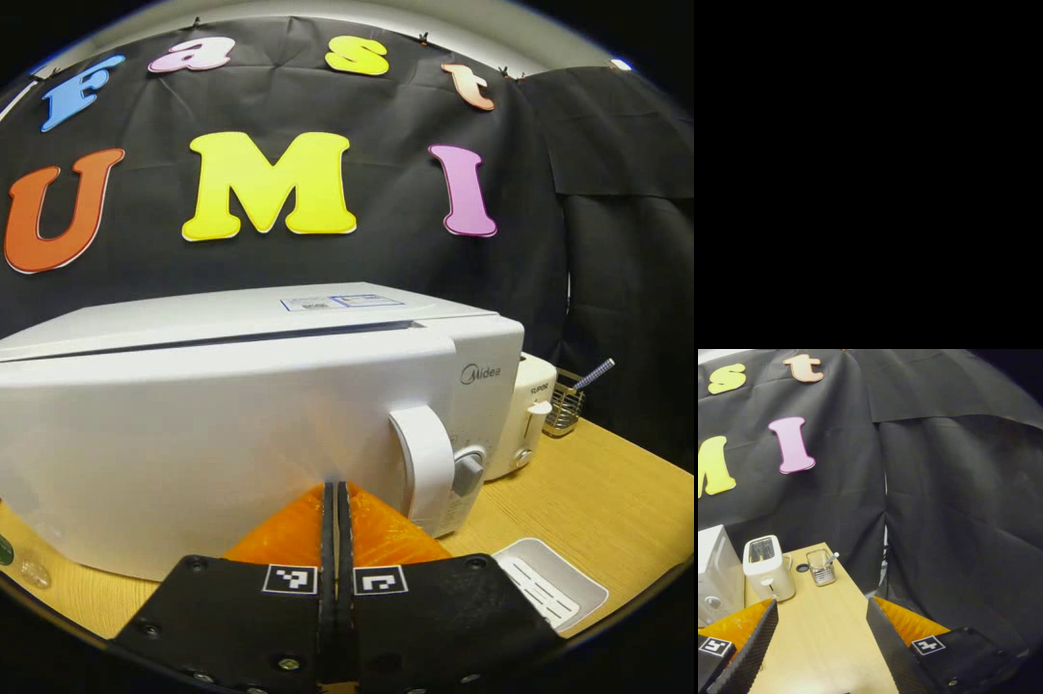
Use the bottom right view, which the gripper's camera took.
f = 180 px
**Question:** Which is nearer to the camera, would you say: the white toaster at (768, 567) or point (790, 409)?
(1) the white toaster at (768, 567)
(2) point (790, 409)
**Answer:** 1

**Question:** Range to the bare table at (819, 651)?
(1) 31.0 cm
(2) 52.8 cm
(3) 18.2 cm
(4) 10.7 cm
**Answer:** 1

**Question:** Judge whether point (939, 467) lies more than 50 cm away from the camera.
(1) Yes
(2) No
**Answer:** 1

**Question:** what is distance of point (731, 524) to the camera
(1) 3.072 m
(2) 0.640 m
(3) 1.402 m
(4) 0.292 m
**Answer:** 2

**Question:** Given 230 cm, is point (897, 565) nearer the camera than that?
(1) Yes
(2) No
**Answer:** 1

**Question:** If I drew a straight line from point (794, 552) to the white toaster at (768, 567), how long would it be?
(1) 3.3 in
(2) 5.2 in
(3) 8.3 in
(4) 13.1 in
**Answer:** 4

